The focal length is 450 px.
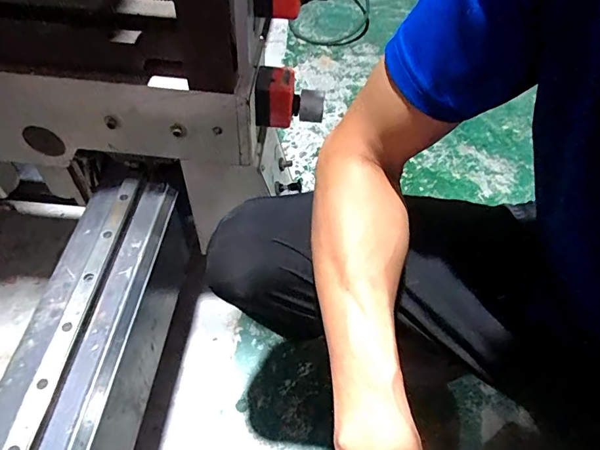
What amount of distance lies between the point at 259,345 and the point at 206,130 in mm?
379

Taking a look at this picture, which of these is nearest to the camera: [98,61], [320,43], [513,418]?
[98,61]

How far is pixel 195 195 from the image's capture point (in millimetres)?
607

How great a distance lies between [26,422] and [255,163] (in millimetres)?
375

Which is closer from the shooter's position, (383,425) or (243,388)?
(383,425)

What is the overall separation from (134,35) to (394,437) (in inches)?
17.78

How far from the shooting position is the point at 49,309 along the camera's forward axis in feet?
1.673

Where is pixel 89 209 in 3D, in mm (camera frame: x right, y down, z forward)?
(-287, -21, 615)

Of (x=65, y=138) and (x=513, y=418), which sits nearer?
(x=65, y=138)

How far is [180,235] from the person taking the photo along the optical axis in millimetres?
750

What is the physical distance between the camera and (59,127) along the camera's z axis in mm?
567

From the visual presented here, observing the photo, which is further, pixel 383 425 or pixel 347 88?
pixel 347 88

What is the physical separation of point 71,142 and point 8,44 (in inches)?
5.40

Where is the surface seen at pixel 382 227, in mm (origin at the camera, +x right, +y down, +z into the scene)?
(67, 2, 367)

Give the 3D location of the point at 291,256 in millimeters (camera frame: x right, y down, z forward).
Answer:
(-8, 29, 415)

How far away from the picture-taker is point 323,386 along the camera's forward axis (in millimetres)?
707

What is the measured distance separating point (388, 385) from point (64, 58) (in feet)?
1.513

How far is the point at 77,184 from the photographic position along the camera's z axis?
2.178 feet

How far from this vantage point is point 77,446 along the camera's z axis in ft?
1.408

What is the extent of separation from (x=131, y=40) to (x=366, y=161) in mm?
291

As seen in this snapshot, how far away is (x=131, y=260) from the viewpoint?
553 mm

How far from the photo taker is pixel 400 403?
312 mm

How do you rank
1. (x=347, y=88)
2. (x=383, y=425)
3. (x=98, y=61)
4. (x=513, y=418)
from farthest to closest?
(x=347, y=88)
(x=513, y=418)
(x=98, y=61)
(x=383, y=425)
